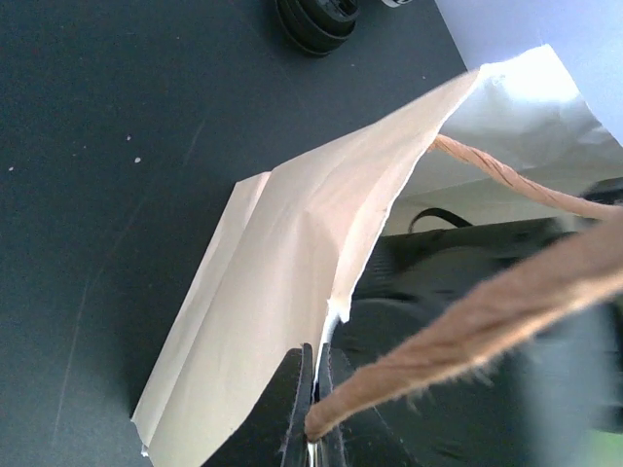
> What distance is point (271, 96) from the camera at? (in cm) No need to be exact.
38
> Find which of point (274, 71) and point (189, 32) lies farther from the camera.
point (274, 71)
> What distance is point (201, 89) from the camera at? (in cm) No need to be exact.
33
> Could you estimate how far point (185, 199) is from the camera? (in cm) No need to be exact.
32
